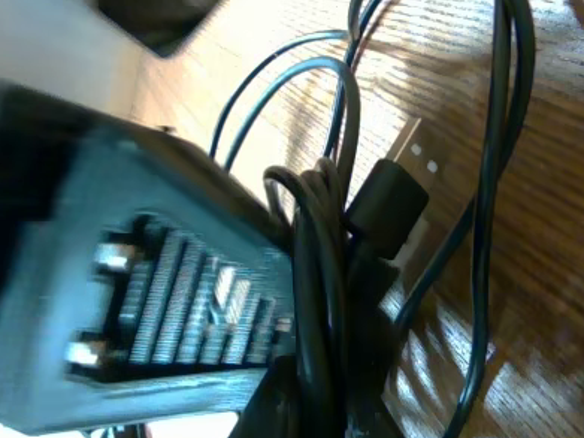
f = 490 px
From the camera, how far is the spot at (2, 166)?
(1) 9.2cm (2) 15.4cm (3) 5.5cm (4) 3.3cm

1

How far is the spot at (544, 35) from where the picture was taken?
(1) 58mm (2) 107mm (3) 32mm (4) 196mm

2

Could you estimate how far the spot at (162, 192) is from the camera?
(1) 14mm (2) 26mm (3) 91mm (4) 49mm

3

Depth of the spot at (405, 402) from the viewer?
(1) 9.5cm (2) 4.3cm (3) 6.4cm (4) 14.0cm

4

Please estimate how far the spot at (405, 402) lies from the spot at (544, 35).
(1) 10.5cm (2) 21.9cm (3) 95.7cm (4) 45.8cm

1

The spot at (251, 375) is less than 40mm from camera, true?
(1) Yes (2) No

2

